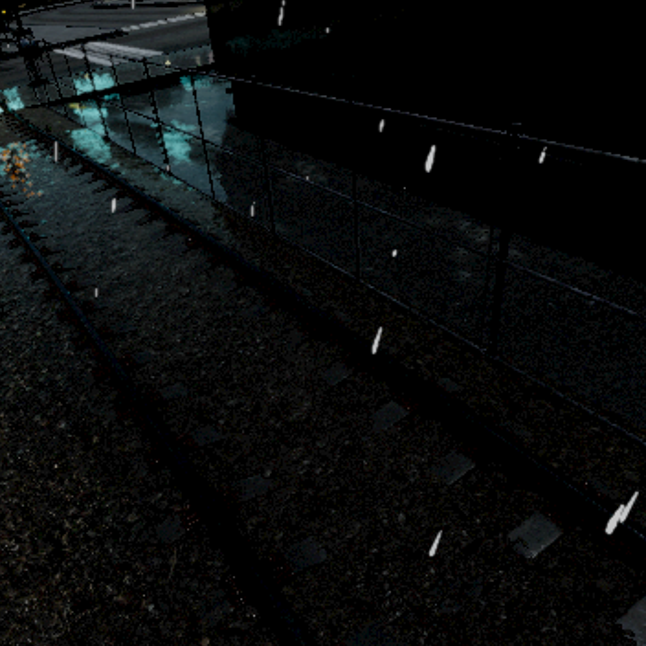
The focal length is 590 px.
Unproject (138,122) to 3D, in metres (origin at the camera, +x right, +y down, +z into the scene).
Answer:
(-5.59, -5.99, 17.57)

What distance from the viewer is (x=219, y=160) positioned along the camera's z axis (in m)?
13.2

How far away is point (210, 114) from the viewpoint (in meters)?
17.7

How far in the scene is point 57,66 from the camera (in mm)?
29674

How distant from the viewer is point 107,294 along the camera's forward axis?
7.45 m

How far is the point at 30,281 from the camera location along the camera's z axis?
25.9 ft

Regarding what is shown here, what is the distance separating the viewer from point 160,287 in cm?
748

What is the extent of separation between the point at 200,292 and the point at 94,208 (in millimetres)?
4290

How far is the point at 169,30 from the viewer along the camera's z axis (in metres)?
38.1

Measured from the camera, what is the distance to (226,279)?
24.6ft

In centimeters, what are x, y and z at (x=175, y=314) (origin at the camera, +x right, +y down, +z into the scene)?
(-178, -10, 687)

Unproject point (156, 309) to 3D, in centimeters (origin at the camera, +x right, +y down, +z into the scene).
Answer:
(-204, -17, 700)

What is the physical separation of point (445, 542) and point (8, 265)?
7598 millimetres

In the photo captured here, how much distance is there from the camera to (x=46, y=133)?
1561cm

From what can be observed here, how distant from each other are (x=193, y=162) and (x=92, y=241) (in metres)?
4.22

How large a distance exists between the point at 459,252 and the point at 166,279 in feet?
13.5

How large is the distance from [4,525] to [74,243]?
19.2 ft

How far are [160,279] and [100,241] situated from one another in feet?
6.60
